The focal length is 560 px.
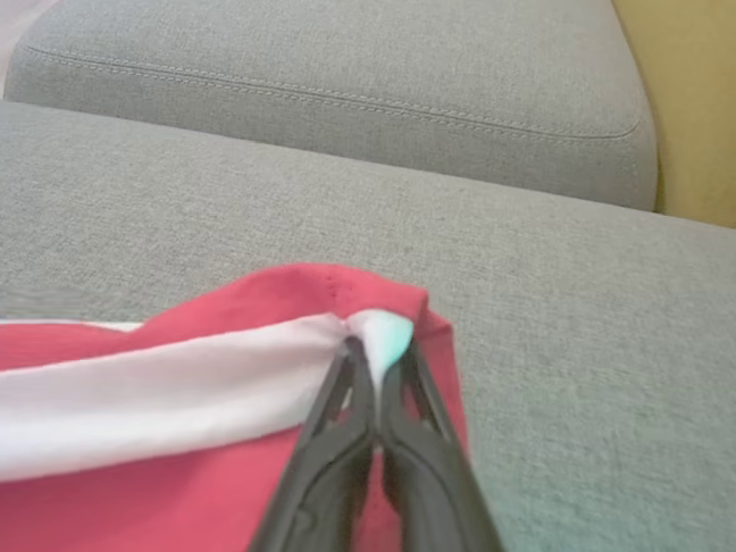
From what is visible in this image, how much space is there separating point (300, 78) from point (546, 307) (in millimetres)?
307

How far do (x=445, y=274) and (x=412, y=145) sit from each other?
0.240m

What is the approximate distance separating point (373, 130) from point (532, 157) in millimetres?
120

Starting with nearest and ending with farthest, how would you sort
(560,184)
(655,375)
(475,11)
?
(655,375), (560,184), (475,11)

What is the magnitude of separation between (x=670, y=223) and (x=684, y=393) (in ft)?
0.374

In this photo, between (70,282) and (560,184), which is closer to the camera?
(70,282)

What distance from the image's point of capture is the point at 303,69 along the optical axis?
43.5 cm

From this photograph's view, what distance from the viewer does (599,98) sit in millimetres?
440

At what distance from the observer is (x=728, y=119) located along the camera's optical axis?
408 millimetres

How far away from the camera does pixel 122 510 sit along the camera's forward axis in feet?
0.399

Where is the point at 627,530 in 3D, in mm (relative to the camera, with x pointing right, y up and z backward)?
(63, -62, -132)

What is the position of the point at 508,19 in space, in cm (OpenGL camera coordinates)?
(12.3, 22.5, -50.2)

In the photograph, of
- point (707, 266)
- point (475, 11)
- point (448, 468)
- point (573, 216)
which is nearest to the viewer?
point (448, 468)

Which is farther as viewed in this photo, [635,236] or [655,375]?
[635,236]

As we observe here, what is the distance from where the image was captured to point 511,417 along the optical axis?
6.10 inches

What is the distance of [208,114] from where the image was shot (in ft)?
1.447

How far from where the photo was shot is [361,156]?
0.431 m

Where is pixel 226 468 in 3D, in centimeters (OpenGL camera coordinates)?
(-3.2, -4.4, -12.4)

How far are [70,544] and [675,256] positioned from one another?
23.3cm

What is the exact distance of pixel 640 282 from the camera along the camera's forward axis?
0.700 feet

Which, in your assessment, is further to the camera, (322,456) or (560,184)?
(560,184)

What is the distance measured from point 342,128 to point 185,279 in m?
0.266

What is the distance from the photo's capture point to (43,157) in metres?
0.252
